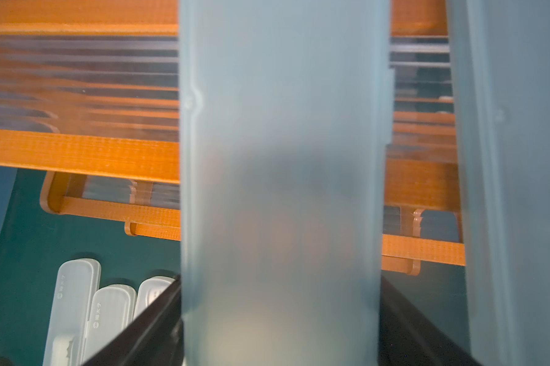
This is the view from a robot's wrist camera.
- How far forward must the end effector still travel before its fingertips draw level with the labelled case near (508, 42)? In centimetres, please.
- About 3.2 centimetres.
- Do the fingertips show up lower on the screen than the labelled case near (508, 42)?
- Yes.
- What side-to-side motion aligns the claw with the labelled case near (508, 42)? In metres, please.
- Right 0.087 metres.
